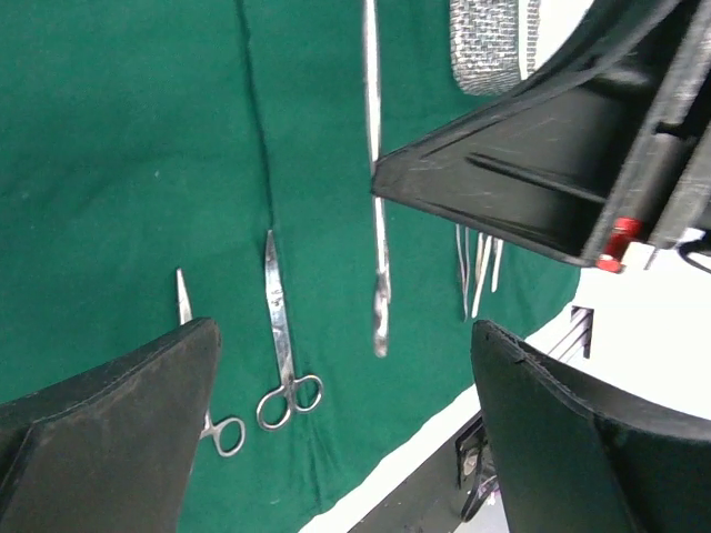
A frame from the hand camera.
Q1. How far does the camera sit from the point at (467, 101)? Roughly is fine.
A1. About 42 cm from the camera.

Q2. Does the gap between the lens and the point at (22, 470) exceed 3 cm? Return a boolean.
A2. True

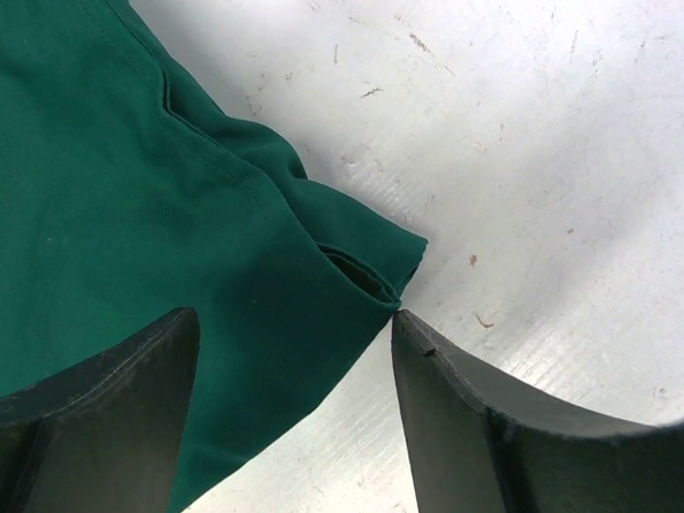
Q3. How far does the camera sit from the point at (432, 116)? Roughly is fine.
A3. About 23 cm from the camera.

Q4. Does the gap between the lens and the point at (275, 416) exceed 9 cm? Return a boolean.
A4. True

